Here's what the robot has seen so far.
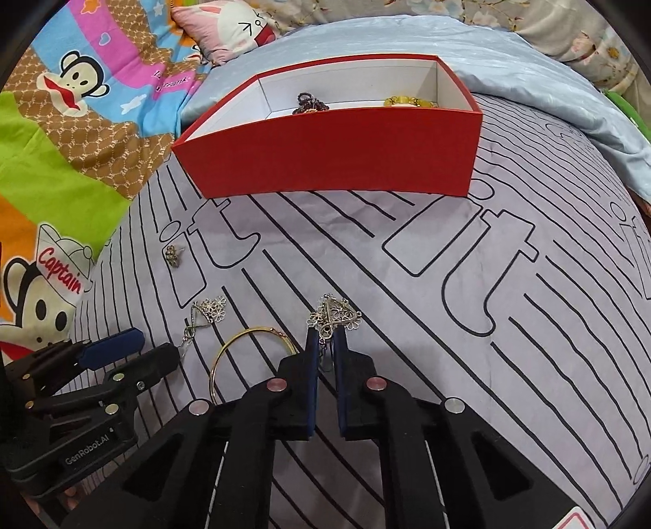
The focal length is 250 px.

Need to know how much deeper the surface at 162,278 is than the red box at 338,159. 2.6 cm.
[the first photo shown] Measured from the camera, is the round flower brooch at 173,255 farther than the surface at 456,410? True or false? True.
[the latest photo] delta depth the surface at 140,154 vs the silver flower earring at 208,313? 18.8 cm.
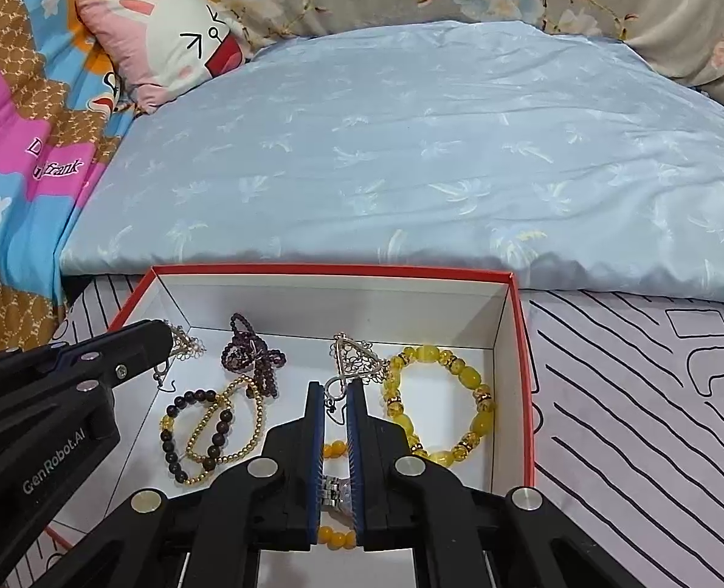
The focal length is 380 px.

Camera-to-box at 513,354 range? 16.7 cm.
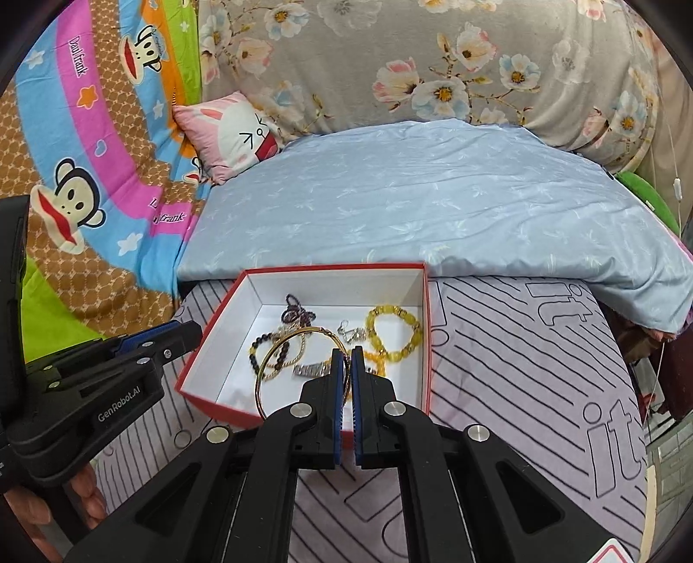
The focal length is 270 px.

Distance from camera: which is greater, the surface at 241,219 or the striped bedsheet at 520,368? The surface at 241,219.
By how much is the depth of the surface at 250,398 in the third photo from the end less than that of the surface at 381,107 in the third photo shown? 77.1 cm.
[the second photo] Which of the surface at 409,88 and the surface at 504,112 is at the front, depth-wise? The surface at 504,112.
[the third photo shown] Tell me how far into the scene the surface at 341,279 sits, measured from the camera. 31.6 cm.
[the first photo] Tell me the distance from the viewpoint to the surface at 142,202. 25.3 cm.
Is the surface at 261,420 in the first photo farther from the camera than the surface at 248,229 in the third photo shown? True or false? False.
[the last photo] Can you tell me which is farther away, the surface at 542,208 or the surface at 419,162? The surface at 419,162.
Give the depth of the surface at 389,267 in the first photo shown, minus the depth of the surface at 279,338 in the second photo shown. -11.3 cm.
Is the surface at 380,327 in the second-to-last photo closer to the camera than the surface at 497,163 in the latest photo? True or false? True.
